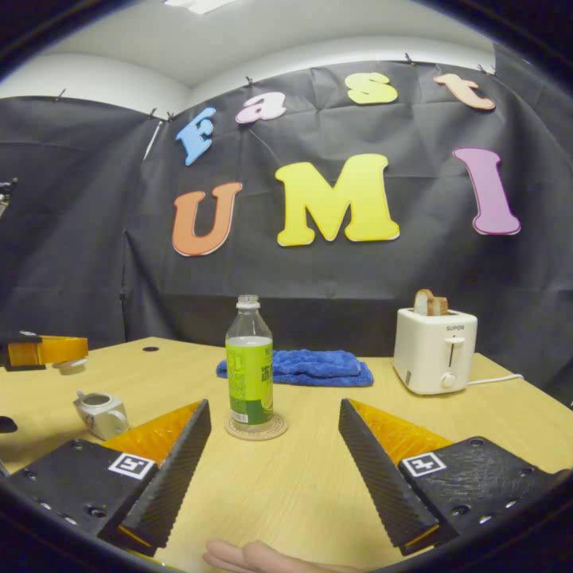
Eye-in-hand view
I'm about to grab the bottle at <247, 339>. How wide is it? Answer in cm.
Approx. 5.5 cm.
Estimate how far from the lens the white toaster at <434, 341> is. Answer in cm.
Approx. 35.6 cm.
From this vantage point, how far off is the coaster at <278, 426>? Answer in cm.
Approx. 32.1 cm.
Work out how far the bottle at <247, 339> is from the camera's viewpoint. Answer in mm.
Approx. 303 mm.
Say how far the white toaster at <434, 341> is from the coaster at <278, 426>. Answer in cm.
Approx. 28.9 cm.
